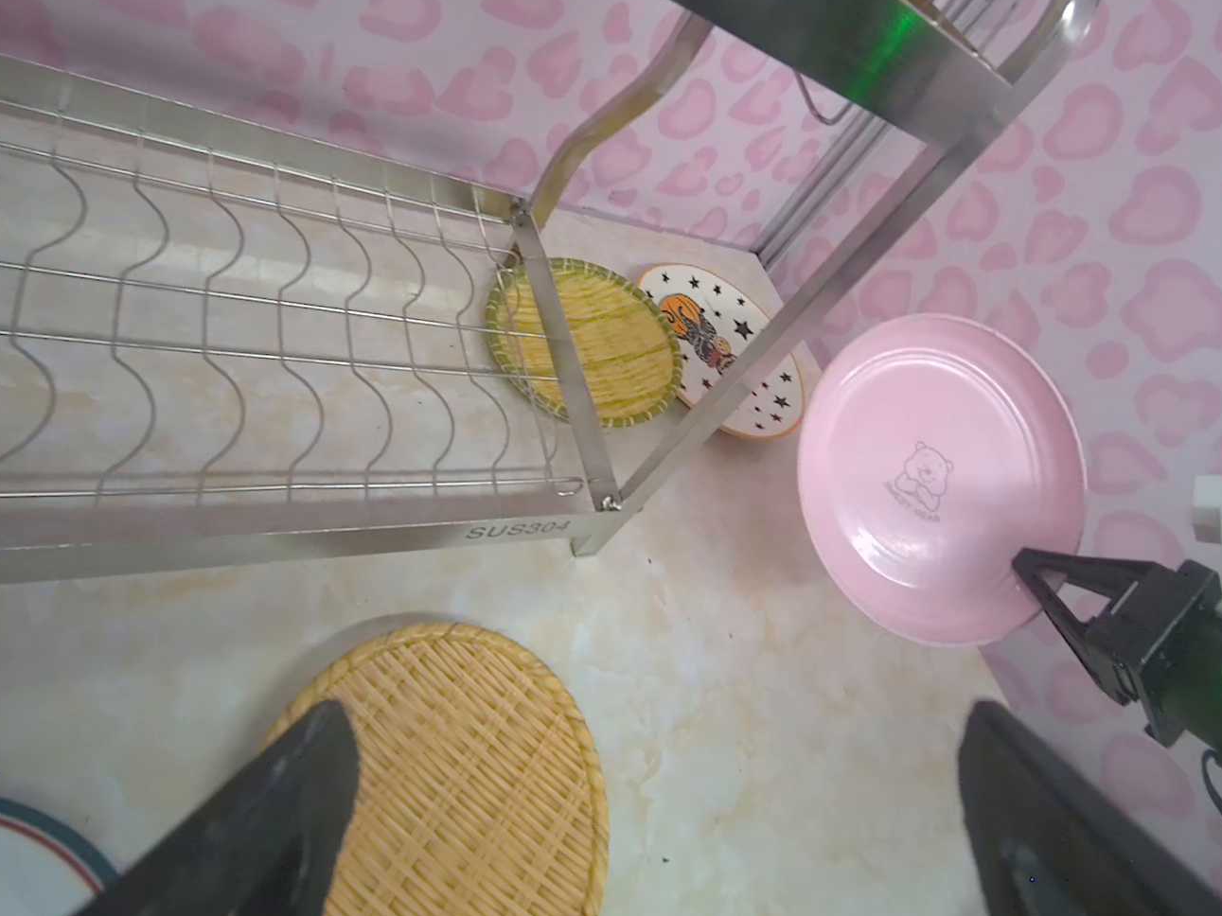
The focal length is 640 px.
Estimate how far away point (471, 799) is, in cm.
32.5
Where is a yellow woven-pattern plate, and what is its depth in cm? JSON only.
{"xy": [476, 835], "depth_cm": 31.8}
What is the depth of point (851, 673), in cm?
53.2
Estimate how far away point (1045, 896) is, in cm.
7.7
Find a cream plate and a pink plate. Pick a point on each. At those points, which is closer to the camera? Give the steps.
Cream plate: pixel (716, 318), depth ≈ 72.6 cm
Pink plate: pixel (943, 464), depth ≈ 44.4 cm
Compare the depths: 44.4 < 72.6
Closer to the camera: pink plate
